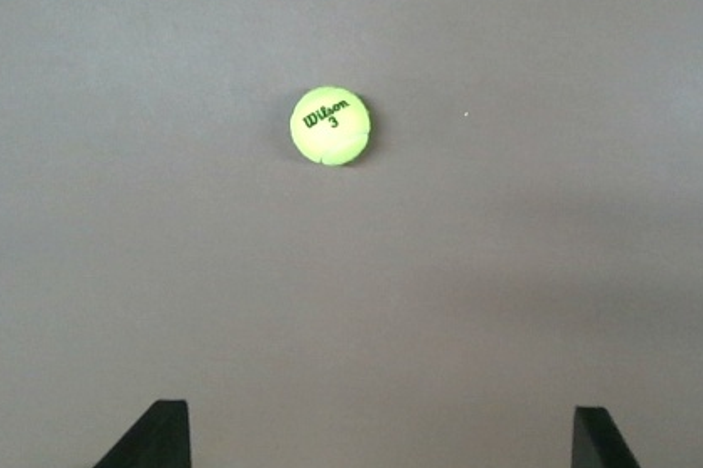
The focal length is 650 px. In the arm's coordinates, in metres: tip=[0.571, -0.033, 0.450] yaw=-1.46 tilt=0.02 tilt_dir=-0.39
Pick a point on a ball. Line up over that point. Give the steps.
Ball: at (328, 126)
Where the gripper would land: (409, 226)
Offset right in the image ≈ -0.065 m
Offset up in the image ≈ 0.094 m
Image right, in the arm's axes = (cos(yaw), sin(yaw)) = (cos(-1.46), sin(-1.46)) = (0.111, -0.994)
Image up, in the arm's axes = (-sin(yaw), cos(yaw)) = (0.994, 0.111)
Move = offset right * image right + offset up * image up = -0.065 * (0.111, -0.994) + 0.094 * (0.994, 0.111) = (0.086, 0.075) m
New position = tip + move = (0.571, -0.033) + (0.086, 0.075) = (0.657, 0.042) m
Distance to move = sqrt(0.086^2 + 0.075^2) = 0.114 m
Lined up to begin with (within 0.02 m)? 0.114 >= 0.02, so no
